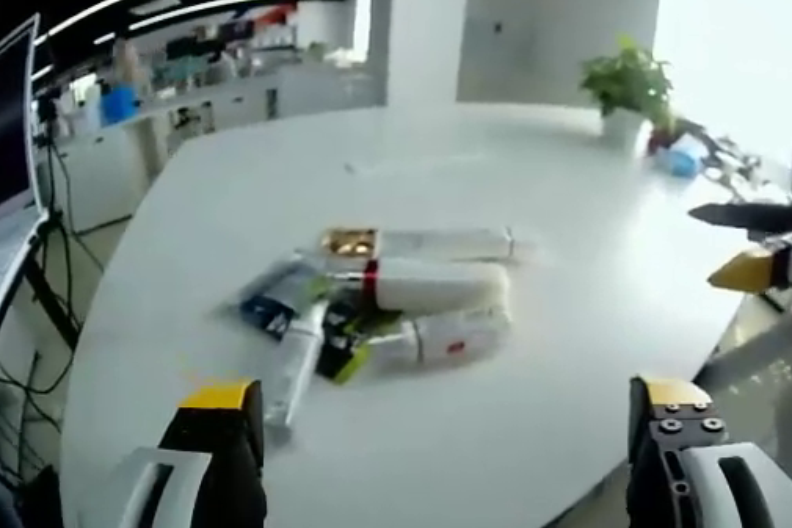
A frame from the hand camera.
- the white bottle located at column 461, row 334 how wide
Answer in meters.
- About 0.04 m.
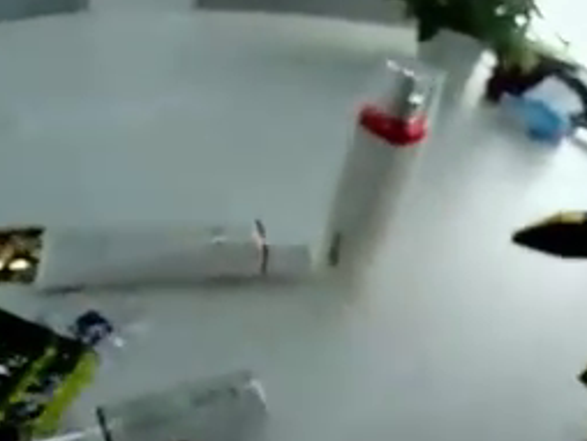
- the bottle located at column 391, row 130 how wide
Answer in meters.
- About 0.04 m.
